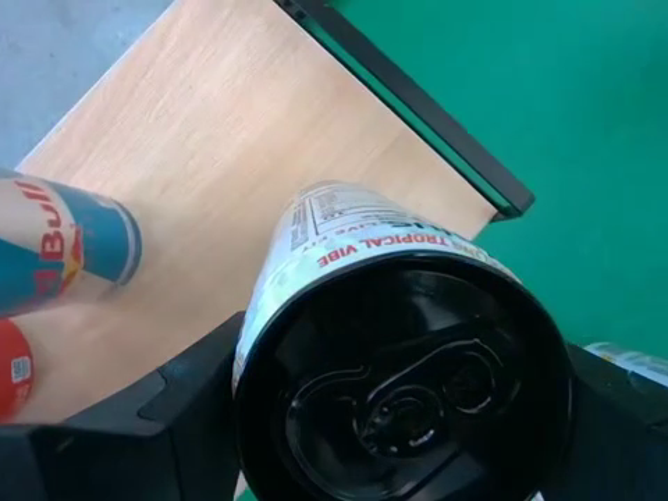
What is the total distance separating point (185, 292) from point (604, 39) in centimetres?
40.7

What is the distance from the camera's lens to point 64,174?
0.748ft

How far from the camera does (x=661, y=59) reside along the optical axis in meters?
0.391

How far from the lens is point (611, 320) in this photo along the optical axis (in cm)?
38.5

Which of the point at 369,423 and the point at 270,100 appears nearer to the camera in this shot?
the point at 369,423

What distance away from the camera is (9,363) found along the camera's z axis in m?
0.204

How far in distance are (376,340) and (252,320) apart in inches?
0.87

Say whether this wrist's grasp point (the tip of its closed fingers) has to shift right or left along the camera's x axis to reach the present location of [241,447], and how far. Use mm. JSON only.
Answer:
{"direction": "left", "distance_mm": 26}

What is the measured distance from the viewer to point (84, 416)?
0.061 m

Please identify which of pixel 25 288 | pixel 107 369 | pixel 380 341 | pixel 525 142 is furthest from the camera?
pixel 525 142

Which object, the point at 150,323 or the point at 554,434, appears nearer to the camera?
the point at 554,434

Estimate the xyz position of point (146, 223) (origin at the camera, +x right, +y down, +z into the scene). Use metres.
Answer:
(-0.095, -0.014, 0.230)

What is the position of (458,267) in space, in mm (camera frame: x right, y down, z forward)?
(21, 3, 74)

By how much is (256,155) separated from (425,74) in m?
0.214

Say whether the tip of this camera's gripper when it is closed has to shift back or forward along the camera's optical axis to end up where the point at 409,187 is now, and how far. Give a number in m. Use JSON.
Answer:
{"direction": "forward", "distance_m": 0.127}

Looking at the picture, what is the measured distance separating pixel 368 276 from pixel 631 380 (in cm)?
4.5

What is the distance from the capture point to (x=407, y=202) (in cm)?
23.7

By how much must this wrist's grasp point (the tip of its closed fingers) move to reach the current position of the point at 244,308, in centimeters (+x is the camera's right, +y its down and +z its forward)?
(-5.7, 0.9, 12.2)

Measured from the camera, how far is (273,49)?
0.236 m

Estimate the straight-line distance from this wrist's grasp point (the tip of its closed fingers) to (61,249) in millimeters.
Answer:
116

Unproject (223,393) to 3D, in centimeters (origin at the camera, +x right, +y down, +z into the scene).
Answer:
(-1.9, 2.4, 7.5)

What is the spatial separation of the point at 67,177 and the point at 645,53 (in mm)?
460

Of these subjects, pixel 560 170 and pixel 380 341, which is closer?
pixel 380 341

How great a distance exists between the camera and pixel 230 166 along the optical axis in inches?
9.20

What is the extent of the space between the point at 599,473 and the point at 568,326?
13.95 inches

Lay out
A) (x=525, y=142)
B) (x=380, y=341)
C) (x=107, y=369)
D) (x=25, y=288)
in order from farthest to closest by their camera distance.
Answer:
1. (x=525, y=142)
2. (x=107, y=369)
3. (x=25, y=288)
4. (x=380, y=341)

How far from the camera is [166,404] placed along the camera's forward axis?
0.063 m
